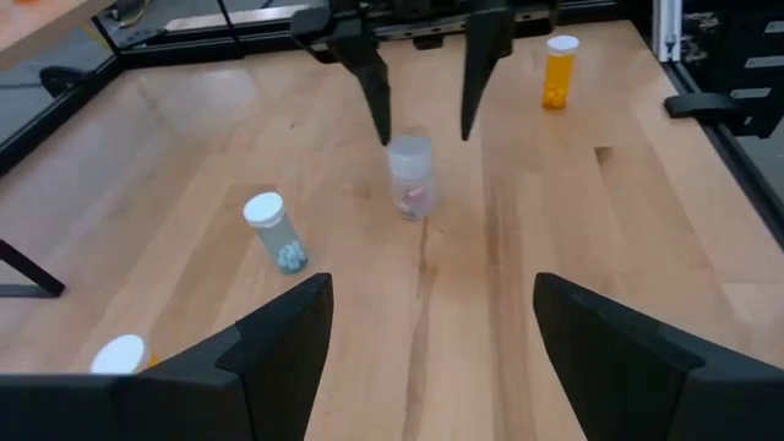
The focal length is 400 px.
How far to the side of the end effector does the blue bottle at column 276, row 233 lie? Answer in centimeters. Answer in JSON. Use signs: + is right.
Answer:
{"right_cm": -8.9}
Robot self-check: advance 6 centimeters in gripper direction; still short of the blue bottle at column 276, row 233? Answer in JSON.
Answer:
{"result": true}
